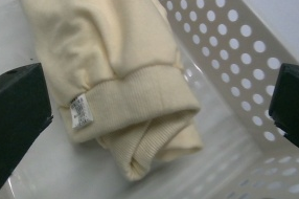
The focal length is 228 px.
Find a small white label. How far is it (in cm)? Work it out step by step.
Pixel: (80, 111)
Edge pixels: (74, 99), (84, 126)
Size in the image = √((84 − 74)² + (126 − 99)²) = 29 px
Real size ≈ 1.9 cm
Depth = focal length × real size / size in the image = 228 × 1.9 / 29 = 14.9 cm
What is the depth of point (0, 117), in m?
0.064
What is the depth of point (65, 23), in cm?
14.8
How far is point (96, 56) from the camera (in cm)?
13.9
